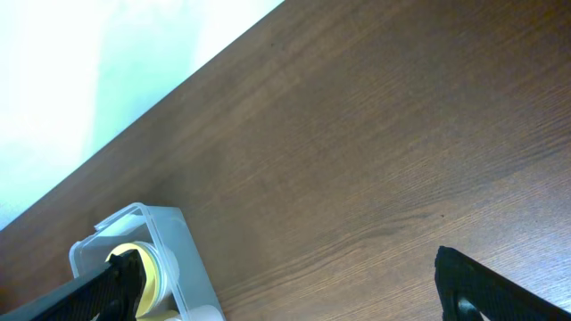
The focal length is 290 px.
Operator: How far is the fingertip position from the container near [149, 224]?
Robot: Approximately 40.6 cm.
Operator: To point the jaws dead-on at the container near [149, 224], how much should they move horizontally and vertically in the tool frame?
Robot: Left: 20.6 cm / down: 20.2 cm.
